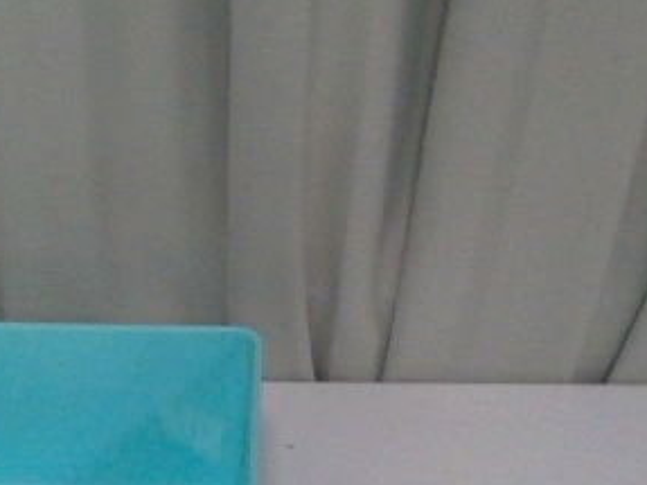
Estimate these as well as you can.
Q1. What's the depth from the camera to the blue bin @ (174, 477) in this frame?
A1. 47 cm

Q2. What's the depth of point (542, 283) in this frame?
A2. 56 cm

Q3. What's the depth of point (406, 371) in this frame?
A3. 59 cm

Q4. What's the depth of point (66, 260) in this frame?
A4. 52 cm

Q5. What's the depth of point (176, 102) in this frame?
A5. 49 cm

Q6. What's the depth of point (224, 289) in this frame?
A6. 55 cm

